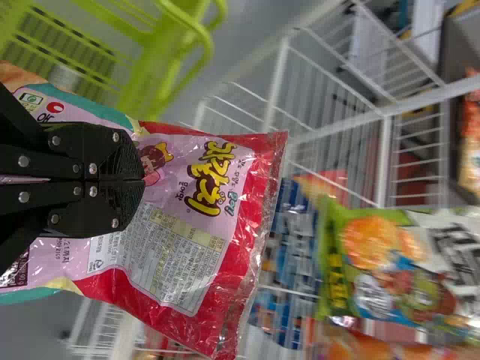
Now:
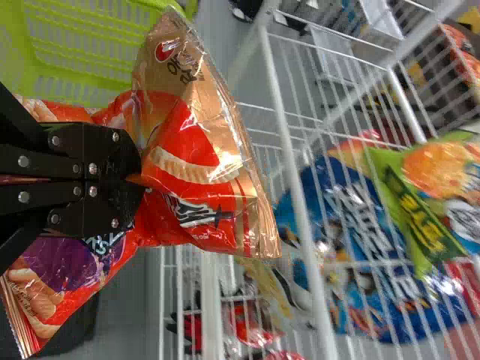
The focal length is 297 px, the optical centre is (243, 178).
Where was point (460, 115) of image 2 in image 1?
[441, 165]
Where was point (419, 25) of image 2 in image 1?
[429, 94]
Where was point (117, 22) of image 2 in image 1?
out of view
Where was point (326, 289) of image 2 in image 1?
hidden
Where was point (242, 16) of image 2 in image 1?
out of view
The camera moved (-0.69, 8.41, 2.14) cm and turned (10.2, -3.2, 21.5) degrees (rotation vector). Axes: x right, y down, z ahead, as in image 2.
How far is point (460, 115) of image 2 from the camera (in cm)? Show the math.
In image 1: (441, 165)
Lens distortion: small
With the camera's turn undone = (441, 165) rotated by (-10.2, 3.2, -21.5) degrees = (453, 140)
Shift in y = 140 − 115 = 25 px
Pixels from centre = 140 − 178 = -38 px
Depth = (focal length × move down − pixels from centre × move ahead) ÷ shift = (297 × 8.41 − (-38) × 2.14) ÷ 25 = (2497.77 − (-81.32)) ÷ 25 = 2579.09 ÷ 25 = 103.2 cm
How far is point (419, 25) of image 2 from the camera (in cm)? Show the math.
In image 1: (429, 94)
Lens distortion: small
With the camera's turn undone = (429, 94) rotated by (-10.2, 3.2, -21.5) degrees = (408, 83)
Shift in y = 83 − 25 = 58 px
Pixels from centre = 83 − 178 = -95 px
Depth = (focal length × move down − pixels from centre × move ahead) ÷ shift = (297 × 8.41 − (-95) × 2.14) ÷ 58 = (2497.77 − (-203.3)) ÷ 58 = 2701.07 ÷ 58 = 46.6 cm
